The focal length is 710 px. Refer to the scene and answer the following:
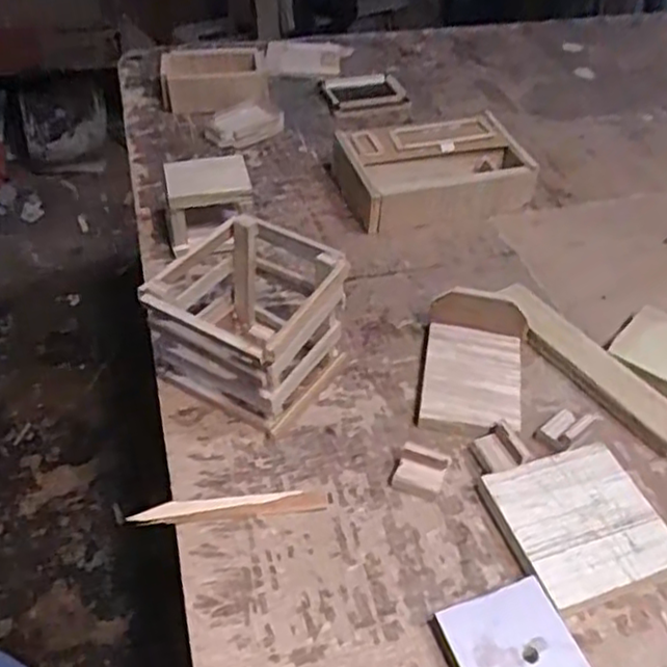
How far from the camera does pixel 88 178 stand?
86.77 inches

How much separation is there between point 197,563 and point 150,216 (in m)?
0.437

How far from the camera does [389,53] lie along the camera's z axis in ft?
3.726

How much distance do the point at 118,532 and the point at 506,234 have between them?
92.4 centimetres

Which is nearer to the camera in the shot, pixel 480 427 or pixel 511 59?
pixel 480 427

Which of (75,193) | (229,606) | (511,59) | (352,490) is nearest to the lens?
(229,606)

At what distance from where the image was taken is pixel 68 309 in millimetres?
1778

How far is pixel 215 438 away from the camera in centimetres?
61.4

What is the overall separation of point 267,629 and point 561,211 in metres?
0.605

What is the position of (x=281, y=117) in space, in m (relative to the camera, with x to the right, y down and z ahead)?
(-0.072, -0.297, 0.978)

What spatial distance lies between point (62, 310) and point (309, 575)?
56.41 inches

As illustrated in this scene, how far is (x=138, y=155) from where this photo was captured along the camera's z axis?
0.925 meters

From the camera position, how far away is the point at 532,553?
1.714 feet

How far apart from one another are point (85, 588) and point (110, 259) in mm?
856

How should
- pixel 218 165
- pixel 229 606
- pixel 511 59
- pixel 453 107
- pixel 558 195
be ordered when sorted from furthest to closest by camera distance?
pixel 511 59 > pixel 453 107 > pixel 558 195 > pixel 218 165 > pixel 229 606

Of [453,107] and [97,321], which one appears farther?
[97,321]

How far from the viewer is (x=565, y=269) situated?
780mm

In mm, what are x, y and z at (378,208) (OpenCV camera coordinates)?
(51, -141, 799)

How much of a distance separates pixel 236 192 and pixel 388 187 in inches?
7.15

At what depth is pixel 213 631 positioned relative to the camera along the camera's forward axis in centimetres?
49.6

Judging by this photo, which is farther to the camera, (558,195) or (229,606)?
(558,195)

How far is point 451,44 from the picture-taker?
46.42 inches

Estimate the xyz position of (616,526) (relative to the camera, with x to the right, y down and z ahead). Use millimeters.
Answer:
(215, 146, 538)
